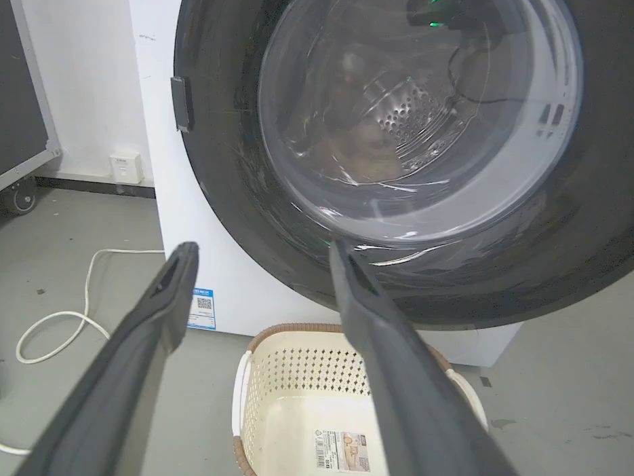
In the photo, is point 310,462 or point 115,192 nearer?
point 310,462

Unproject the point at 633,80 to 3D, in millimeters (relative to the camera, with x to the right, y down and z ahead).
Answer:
(293, -146, 327)

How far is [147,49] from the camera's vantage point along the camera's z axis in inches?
14.11

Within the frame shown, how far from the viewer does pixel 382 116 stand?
0.44 metres

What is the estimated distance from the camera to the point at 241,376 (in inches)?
16.03

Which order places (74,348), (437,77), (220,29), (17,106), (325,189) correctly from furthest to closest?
(17,106) > (74,348) > (325,189) > (437,77) > (220,29)

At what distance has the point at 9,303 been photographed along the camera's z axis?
657 millimetres

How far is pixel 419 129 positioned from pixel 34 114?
110.4cm

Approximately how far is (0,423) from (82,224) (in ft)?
2.03

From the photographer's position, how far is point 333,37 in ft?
1.26

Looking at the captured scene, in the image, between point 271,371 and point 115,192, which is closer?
point 271,371

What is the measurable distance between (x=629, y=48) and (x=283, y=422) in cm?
62.6

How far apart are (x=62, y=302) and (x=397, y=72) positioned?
808mm

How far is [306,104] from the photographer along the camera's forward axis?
0.43 m

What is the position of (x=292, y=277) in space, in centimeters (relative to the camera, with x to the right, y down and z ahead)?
(-3.5, 5.7, 47.3)

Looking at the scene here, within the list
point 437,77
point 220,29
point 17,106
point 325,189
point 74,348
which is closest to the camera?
point 220,29

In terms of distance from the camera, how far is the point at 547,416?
63.2 cm

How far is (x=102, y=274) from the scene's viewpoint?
2.517ft

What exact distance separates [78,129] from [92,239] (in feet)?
1.30

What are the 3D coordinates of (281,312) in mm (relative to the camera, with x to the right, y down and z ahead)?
(-64, 135, 599)

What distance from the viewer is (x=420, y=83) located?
1.373 feet

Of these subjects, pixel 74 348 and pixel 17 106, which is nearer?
pixel 74 348

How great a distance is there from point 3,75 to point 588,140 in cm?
122.6
